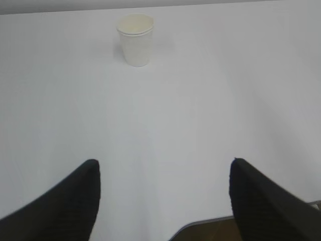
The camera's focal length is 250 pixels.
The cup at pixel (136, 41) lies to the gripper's left.
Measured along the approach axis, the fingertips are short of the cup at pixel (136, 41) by 38.6 cm.
